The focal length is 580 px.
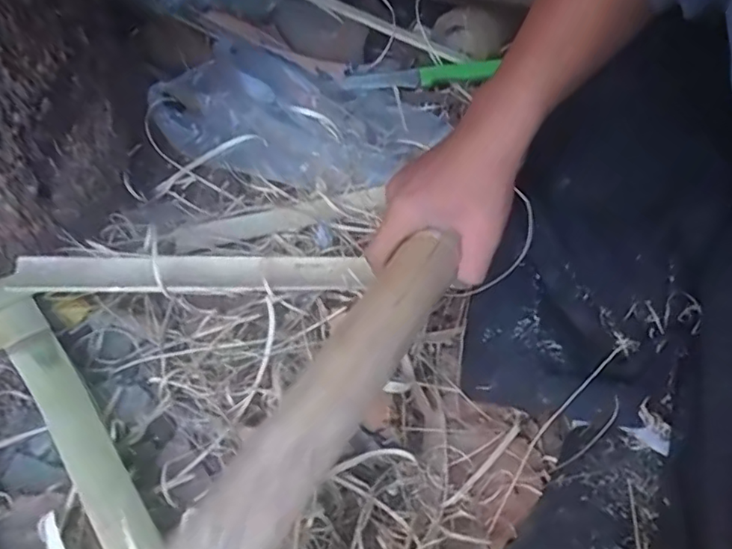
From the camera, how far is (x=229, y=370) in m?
0.42

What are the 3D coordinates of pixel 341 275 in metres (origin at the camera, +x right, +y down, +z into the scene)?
(-0.018, 0.001, 0.445)

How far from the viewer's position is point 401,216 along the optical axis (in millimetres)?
389

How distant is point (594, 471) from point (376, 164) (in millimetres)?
343

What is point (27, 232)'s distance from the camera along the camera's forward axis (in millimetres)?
449

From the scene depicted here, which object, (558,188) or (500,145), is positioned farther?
(558,188)

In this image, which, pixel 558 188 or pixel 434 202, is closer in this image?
pixel 434 202

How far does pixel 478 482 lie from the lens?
15.26 inches

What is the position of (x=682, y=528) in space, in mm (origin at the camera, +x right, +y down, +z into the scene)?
(158, 127, 283)

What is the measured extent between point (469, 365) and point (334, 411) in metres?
0.15

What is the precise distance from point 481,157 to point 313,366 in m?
0.17

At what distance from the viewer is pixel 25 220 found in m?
0.44

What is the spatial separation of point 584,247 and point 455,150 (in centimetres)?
12.5

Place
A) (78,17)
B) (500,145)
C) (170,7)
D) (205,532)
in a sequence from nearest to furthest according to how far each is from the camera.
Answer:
(205,532), (500,145), (78,17), (170,7)

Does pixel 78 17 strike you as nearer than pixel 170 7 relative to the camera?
Yes

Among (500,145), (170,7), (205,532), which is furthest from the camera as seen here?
(170,7)

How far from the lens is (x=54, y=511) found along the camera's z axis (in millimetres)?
352

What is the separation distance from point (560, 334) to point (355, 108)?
1.124 feet

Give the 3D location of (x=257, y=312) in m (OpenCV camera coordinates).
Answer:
(-0.083, 0.029, 0.453)

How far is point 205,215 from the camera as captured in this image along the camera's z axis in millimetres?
515

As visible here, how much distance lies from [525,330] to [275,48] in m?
0.43

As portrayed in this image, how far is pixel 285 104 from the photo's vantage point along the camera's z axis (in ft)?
1.97

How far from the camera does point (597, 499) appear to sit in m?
0.31
